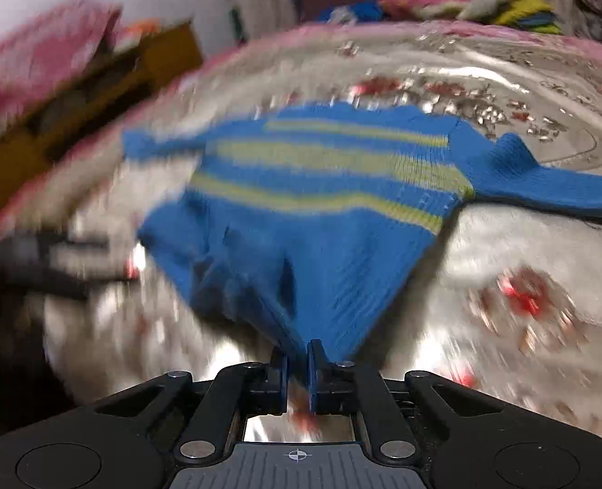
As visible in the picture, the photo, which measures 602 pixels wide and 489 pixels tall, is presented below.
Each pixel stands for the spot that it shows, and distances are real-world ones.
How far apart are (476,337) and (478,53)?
0.723 meters

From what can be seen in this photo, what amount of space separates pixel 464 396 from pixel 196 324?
0.253 metres

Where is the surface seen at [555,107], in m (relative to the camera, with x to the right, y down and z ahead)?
(0.444, -0.250, 0.440)

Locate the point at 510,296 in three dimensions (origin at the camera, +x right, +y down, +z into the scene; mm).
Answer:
(166, 38, 232)

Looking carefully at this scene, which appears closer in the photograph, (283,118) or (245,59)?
(283,118)

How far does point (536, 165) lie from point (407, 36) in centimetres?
75.1

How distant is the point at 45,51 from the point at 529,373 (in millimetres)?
2029

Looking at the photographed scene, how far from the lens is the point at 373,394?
0.076 meters

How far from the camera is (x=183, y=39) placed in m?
1.463

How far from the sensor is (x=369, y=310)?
0.233m

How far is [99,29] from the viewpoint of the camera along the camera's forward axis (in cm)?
130.8

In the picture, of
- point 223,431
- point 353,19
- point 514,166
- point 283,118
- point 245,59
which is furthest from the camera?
point 353,19

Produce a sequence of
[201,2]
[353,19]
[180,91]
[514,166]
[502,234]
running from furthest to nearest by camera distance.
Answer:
[201,2]
[353,19]
[180,91]
[514,166]
[502,234]

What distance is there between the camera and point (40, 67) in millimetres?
1149

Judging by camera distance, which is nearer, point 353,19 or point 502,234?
point 502,234

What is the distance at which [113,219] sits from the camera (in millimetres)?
462

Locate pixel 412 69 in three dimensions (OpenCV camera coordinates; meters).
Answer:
(0.230, -0.368, 0.619)

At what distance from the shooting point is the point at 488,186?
29.3 centimetres

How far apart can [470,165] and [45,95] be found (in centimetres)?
150.3

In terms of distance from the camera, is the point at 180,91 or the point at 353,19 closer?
the point at 180,91

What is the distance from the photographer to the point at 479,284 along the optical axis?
0.808 ft

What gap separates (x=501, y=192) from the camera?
0.286 metres

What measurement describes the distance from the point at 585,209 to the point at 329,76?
58.3cm
